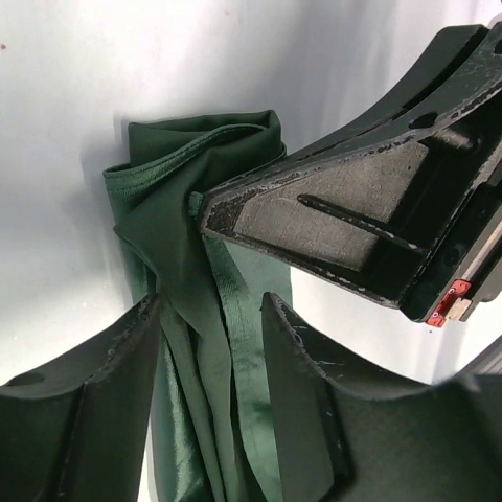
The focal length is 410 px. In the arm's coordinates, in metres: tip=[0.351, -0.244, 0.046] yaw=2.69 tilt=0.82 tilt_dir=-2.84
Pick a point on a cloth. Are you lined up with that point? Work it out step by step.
Cloth: pixel (212, 431)
Going straight down, the gripper lands at: (184, 287)
Error right in the picture ≈ 0.019 m
Error up in the picture ≈ -0.090 m
Picture right, in the arm's axes = (cos(yaw), sin(yaw)) = (cos(2.69), sin(2.69)) = (-0.900, 0.436)
Picture up, in the arm's axes = (-sin(yaw), cos(yaw)) = (-0.436, -0.900)
Move = error right × picture right + error up × picture up = 0.019 × (-0.900, 0.436) + (-0.090) × (-0.436, -0.900) = (0.022, 0.089) m
Target = tip + move = (0.351, -0.244) + (0.022, 0.089) = (0.373, -0.155) m
Distance to move = √(0.022² + 0.089²) = 0.092 m
Lined up (within 0.02 m)? 0.092 ≥ 0.02, so no
